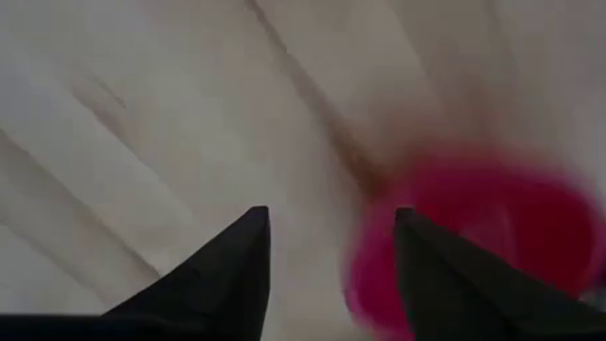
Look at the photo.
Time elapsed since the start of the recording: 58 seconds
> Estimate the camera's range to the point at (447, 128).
It's 213mm away.
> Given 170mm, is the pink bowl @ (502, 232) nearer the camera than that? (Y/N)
N
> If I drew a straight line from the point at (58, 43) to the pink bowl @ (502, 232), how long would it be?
approx 217mm
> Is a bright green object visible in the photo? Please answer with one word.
No
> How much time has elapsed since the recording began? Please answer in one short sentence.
The elapsed time is 58 seconds.
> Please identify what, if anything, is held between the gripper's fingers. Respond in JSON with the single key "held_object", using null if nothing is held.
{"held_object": null}
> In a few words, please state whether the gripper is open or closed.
The gripper is open.
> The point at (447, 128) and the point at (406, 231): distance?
I get 132mm.
